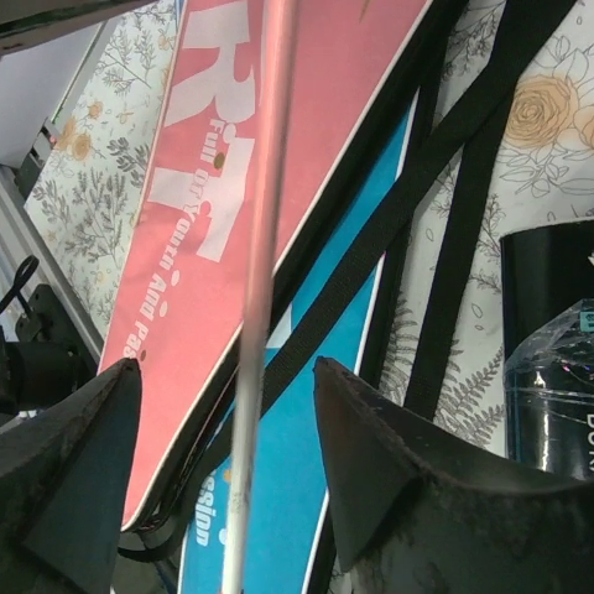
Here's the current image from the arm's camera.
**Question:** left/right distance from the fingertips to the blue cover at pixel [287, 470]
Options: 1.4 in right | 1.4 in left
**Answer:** 1.4 in right

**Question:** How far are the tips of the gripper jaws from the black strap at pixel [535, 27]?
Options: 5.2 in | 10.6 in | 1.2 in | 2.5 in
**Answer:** 10.6 in

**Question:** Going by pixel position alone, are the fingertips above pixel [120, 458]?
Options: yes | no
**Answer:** yes

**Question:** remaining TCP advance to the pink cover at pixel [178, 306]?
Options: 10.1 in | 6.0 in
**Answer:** 6.0 in

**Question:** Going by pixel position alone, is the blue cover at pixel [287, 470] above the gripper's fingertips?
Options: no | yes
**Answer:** no

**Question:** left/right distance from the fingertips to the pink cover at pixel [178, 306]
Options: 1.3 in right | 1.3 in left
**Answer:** 1.3 in left

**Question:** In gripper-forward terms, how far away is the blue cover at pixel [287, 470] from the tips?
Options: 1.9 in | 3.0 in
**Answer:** 1.9 in

